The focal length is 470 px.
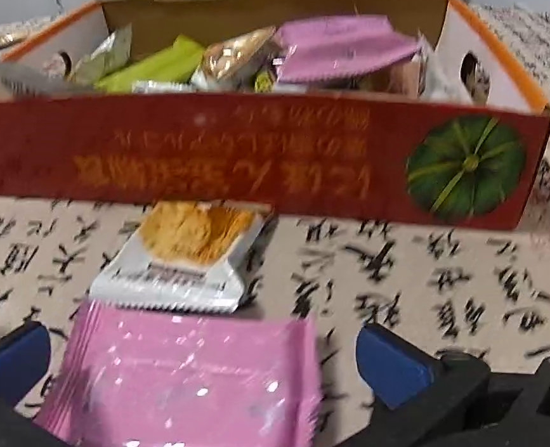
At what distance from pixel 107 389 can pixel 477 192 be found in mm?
179

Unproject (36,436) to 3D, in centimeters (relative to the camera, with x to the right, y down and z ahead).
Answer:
(-3.4, 3.2, 5.8)

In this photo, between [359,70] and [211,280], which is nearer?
[211,280]

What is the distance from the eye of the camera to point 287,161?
0.21 m

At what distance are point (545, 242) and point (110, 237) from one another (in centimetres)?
22.5

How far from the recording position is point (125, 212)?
0.805ft

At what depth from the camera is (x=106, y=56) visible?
318mm

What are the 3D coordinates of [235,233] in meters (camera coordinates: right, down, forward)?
(-0.017, 0.005, 0.210)

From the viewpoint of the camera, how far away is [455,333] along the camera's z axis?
17.9 cm

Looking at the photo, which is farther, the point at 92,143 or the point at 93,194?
the point at 93,194

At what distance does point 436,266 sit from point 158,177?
0.14m

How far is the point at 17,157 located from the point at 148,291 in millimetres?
127

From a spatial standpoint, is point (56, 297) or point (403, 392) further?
point (56, 297)

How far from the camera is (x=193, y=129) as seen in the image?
0.21 meters

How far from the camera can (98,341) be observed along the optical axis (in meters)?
0.14

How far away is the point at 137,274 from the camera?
0.19 metres

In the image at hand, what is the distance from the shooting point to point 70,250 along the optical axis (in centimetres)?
22.2

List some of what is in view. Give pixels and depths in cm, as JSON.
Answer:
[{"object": "white cracker packet", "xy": [185, 259], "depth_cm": 20.0}, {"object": "orange cardboard box", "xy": [268, 164], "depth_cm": 21.8}, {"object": "pink packet", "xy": [185, 386], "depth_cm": 13.0}]
